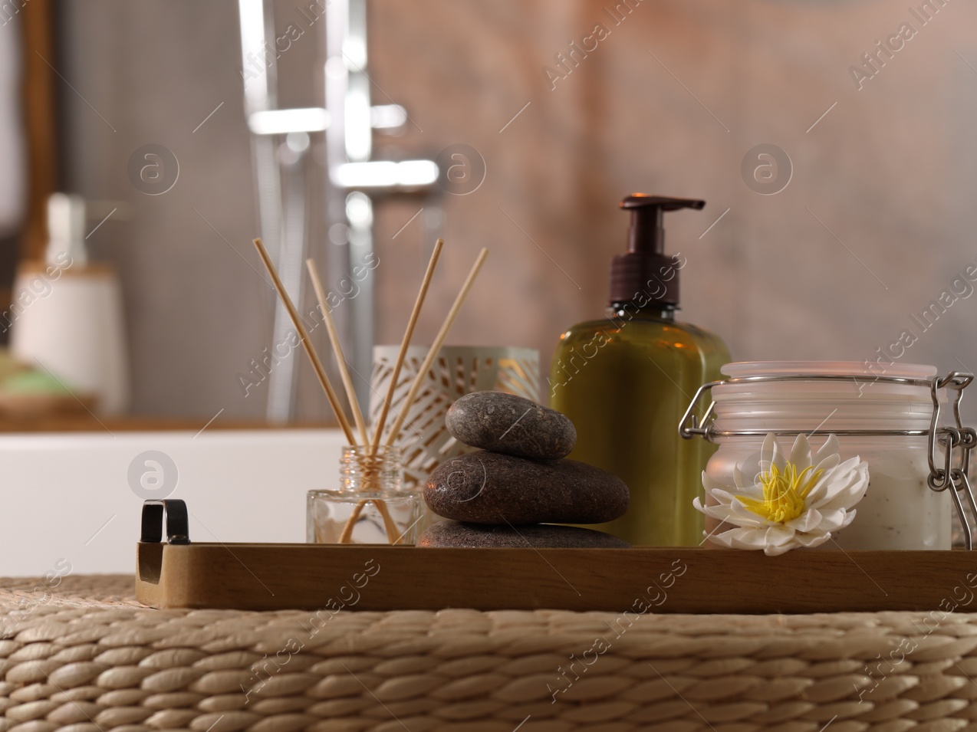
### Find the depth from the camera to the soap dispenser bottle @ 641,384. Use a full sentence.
Seen from the camera, the soap dispenser bottle @ 641,384 lies at a depth of 763 millimetres.

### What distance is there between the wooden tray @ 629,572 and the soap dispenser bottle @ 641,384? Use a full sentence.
Between the wooden tray @ 629,572 and the soap dispenser bottle @ 641,384, the distance is 138 millimetres.

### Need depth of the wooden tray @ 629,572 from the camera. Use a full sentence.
The wooden tray @ 629,572 appears at a camera distance of 644 millimetres.

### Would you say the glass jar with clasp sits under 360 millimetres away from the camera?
No

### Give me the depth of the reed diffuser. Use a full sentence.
By my estimate, the reed diffuser is 765 millimetres from the camera.

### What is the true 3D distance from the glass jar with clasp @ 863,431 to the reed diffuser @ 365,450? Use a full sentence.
The distance from the glass jar with clasp @ 863,431 to the reed diffuser @ 365,450 is 232 millimetres.

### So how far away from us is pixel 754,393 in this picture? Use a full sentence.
From the lens, pixel 754,393 is about 715 millimetres away.

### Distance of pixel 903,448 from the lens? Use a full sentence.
Looking through the camera, pixel 903,448 is about 705 millimetres away.

